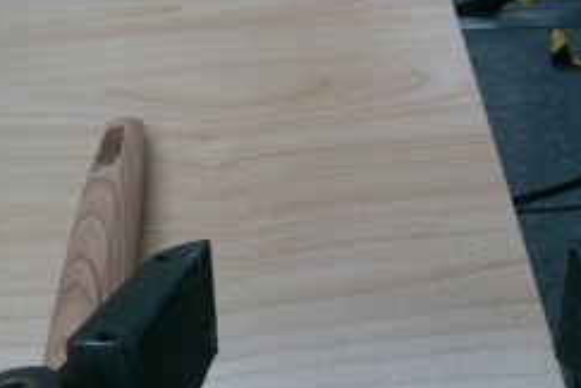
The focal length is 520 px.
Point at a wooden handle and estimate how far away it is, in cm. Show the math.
Location: (99, 267)
Opposite edges: (70, 237), (137, 253)
Size in pixels = √((137 - 70)² + (253 - 237)²) = 69 px
True size ≈ 2.1 cm
Distance from the camera = focal length · true size / size in pixels = 520 · 2.1 / 69 = 15.8 cm
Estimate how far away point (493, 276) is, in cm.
17.7
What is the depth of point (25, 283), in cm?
17.8
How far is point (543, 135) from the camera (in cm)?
101.4
